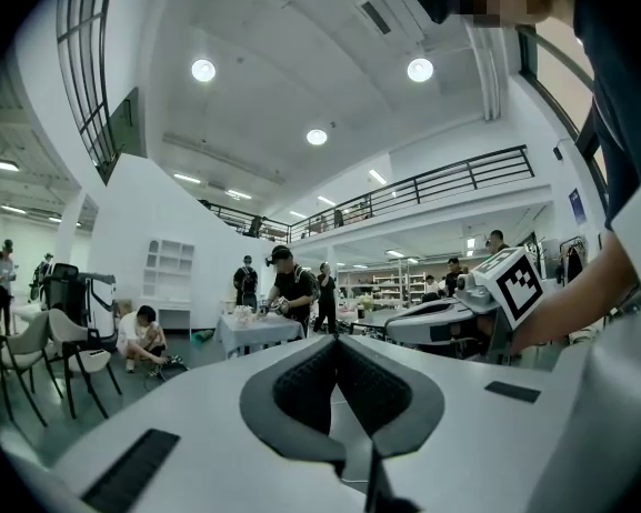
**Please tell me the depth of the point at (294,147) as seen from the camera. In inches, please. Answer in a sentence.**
The point at (294,147) appears at a camera distance of 245.8 inches.

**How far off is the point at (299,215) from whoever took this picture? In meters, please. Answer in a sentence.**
The point at (299,215) lies at roughly 11.812 meters from the camera.

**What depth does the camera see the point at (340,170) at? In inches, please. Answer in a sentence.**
Relative to the camera, the point at (340,170) sits at a depth of 267.4 inches.

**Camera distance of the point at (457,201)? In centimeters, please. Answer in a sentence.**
The point at (457,201) is at a depth of 298.5 centimeters.

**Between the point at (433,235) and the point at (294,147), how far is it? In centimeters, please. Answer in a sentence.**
The straight-line distance between the point at (294,147) and the point at (433,235) is 631.9 centimeters.

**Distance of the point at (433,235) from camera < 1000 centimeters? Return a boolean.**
true

